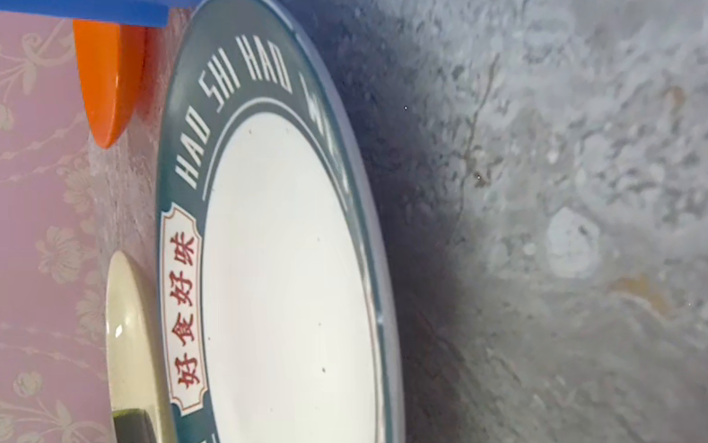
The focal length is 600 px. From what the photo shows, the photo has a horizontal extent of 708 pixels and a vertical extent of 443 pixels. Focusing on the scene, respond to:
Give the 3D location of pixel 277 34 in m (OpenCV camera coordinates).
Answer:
(-0.016, -0.038, 0.144)

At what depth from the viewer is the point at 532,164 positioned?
9.8 centimetres

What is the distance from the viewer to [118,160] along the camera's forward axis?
0.435 m

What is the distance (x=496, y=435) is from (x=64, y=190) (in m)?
0.600

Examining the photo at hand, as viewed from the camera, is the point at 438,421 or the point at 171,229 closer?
the point at 438,421

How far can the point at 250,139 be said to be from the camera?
0.190m

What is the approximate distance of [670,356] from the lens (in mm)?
75

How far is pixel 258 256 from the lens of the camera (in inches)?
7.59

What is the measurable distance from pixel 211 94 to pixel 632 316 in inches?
6.14

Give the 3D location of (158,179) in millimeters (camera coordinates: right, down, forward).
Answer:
(-73, -13, 242)

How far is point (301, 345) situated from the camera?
0.552 ft

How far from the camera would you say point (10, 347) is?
1.977ft

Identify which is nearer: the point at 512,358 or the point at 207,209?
the point at 512,358

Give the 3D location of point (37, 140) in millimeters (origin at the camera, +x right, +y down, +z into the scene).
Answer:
(-290, -65, 611)

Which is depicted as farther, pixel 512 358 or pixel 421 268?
pixel 421 268

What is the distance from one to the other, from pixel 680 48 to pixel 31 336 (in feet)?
2.142

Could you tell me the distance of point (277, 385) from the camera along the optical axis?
0.604 feet

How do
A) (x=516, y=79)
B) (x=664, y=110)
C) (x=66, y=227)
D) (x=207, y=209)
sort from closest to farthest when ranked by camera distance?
(x=664, y=110) < (x=516, y=79) < (x=207, y=209) < (x=66, y=227)

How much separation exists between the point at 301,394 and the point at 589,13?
4.66 inches

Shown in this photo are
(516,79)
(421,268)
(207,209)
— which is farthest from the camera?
(207,209)

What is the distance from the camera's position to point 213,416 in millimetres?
234

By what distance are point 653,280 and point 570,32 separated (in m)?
0.037

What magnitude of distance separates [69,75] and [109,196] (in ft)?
0.658
